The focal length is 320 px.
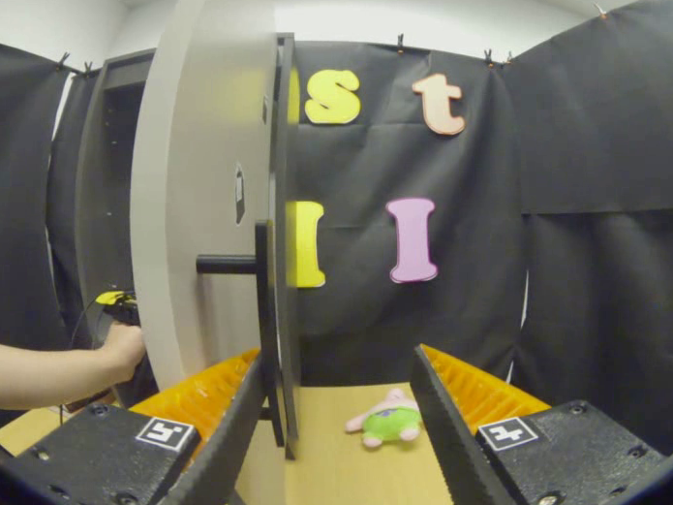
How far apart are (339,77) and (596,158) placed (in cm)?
85.0

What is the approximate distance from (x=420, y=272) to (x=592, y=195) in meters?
0.596

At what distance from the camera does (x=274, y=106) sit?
1.315 ft

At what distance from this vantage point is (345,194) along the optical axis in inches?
36.36

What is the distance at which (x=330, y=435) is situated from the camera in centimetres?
65.4

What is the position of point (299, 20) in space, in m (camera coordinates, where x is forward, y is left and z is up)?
(0.877, 0.146, 1.014)

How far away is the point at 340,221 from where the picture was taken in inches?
36.66

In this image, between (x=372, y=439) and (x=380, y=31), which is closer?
(x=372, y=439)

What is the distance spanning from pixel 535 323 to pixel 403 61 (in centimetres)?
113.9

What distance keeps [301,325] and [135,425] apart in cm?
91.5

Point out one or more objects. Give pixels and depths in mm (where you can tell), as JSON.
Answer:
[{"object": "wooden table", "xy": [344, 487]}, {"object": "dark cabinet", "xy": [107, 168], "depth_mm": 413}, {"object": "grey cabinet door", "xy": [198, 196]}]

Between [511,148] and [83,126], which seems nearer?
[83,126]

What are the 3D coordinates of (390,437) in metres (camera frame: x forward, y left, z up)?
(0.592, -0.123, -0.489)

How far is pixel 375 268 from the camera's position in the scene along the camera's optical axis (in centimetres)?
94.5

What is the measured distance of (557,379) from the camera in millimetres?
758

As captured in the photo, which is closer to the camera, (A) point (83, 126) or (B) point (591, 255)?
(A) point (83, 126)

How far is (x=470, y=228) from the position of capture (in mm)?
930

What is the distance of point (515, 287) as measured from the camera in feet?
3.109
